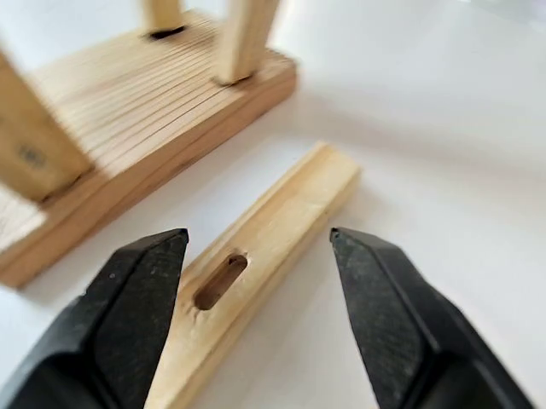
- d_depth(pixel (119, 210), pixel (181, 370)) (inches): 2
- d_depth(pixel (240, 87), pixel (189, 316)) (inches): 3
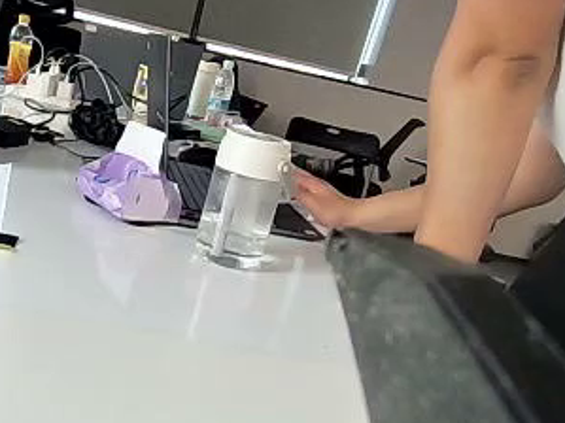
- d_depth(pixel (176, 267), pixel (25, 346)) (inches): 9
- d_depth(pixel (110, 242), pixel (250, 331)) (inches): 4
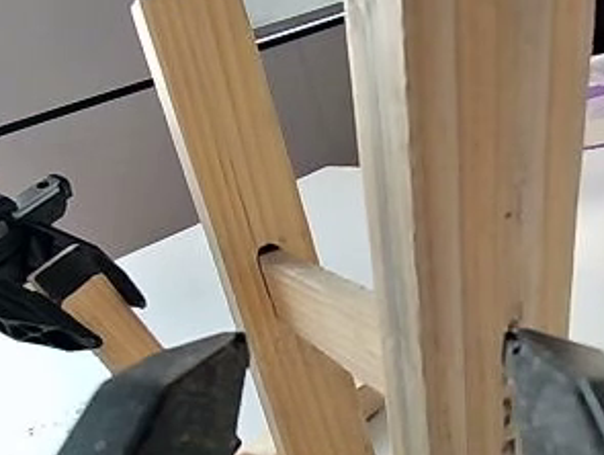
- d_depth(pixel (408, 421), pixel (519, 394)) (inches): 1
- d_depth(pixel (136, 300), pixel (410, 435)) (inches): 8
